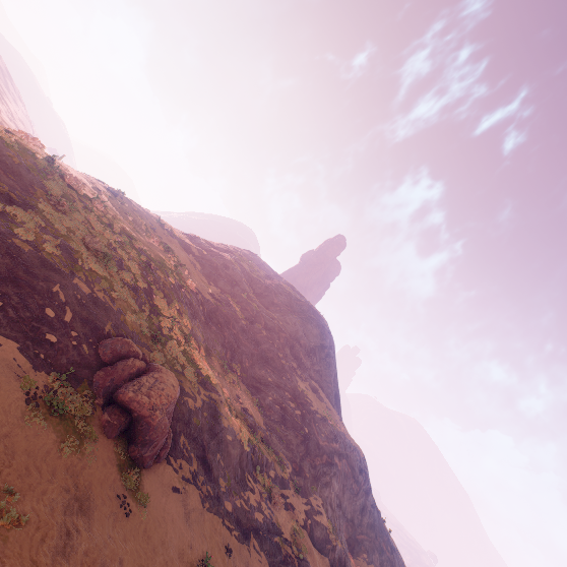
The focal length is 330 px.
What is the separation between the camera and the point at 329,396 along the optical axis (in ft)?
154

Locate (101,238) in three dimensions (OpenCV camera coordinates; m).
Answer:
(-11.54, -2.86, 19.90)

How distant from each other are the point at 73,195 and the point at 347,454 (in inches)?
1365

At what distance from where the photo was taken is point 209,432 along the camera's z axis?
62.2ft

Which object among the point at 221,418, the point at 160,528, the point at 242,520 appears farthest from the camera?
the point at 221,418

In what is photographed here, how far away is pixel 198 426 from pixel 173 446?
246 centimetres

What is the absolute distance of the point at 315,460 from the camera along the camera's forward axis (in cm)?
2985

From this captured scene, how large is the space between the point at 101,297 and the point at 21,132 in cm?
1317

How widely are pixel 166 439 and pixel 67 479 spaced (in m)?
5.10

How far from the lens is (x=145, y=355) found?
16637 millimetres

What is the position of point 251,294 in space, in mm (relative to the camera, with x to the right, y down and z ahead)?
(-4597, 1454, 45321)

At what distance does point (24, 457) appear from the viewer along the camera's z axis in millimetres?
9219

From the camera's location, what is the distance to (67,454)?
10641mm

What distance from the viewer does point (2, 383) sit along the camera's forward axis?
33.2ft

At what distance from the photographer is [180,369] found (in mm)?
19843

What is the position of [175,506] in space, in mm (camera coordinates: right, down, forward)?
(-4611, 9402, 13866)

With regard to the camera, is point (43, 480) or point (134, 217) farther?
point (134, 217)

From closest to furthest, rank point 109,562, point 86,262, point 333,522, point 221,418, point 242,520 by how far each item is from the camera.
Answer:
1. point 109,562
2. point 86,262
3. point 242,520
4. point 221,418
5. point 333,522

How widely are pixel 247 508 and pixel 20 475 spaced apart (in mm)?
13519

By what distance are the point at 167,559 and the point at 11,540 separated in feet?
20.1

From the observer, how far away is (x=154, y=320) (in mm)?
20653

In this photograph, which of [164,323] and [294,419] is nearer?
[164,323]

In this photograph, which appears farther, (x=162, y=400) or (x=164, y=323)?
(x=164, y=323)
